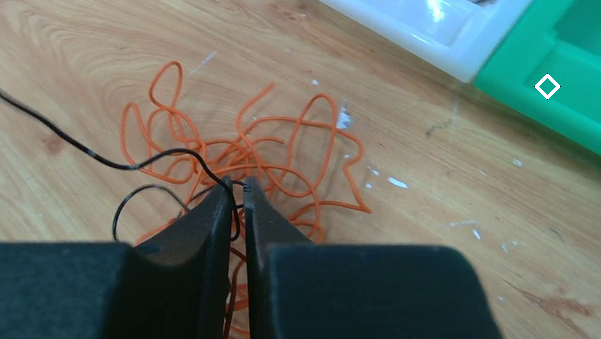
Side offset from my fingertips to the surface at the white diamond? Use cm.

right: 11.9 cm

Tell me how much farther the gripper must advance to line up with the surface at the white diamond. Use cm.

approximately 2.1 cm

